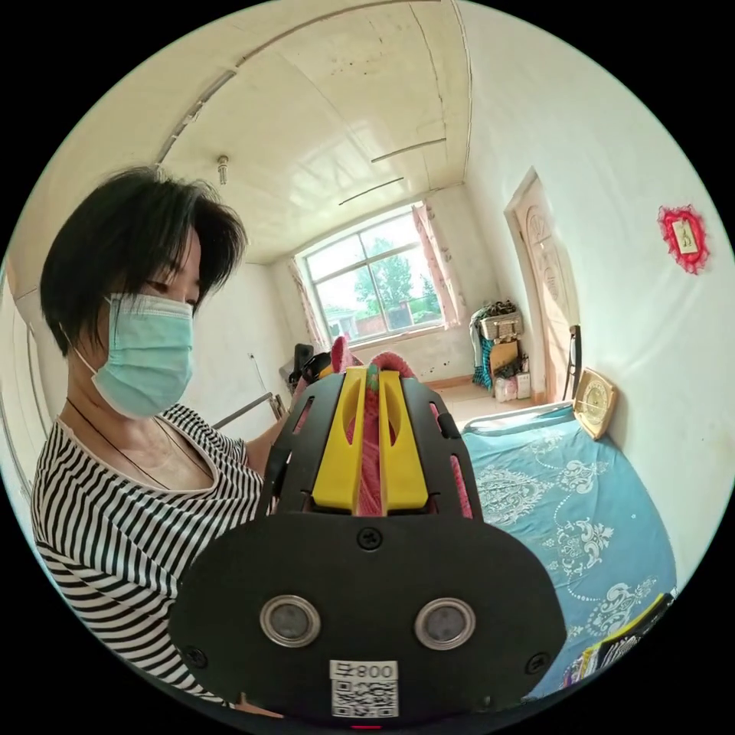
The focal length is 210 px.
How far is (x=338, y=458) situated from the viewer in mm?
71

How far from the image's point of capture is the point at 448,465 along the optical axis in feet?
0.221

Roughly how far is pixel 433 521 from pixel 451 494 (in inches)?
0.57

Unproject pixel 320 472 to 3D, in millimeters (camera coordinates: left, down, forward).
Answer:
(16, 34, 66)

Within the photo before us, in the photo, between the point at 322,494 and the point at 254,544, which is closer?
the point at 254,544

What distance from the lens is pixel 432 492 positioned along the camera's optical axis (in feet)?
0.198

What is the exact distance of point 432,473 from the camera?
0.065 meters

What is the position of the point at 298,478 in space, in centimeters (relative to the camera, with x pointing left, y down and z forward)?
(2.3, 3.5, 6.3)

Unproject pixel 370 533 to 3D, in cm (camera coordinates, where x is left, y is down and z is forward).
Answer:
(-0.1, 4.2, 4.7)

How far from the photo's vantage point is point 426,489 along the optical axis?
61 millimetres

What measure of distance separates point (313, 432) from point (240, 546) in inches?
1.88

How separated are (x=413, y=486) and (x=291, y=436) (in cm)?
4.8

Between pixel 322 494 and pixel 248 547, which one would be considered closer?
pixel 248 547

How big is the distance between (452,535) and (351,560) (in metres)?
0.027

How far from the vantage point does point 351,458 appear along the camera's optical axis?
7.1 cm

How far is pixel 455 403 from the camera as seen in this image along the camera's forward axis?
9.061 feet

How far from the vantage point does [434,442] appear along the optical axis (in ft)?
0.248

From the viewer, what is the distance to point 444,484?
0.204ft
